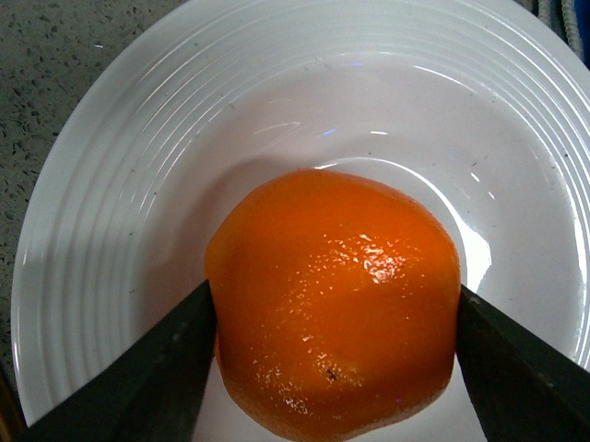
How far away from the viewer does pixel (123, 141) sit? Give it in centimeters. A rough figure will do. 10 cm
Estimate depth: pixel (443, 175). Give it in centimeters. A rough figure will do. 14 cm
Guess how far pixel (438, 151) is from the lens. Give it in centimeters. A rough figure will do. 14 cm
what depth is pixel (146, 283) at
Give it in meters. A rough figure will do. 0.11 m
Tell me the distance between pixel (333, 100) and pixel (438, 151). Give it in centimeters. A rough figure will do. 5 cm
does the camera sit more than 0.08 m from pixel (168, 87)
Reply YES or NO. YES
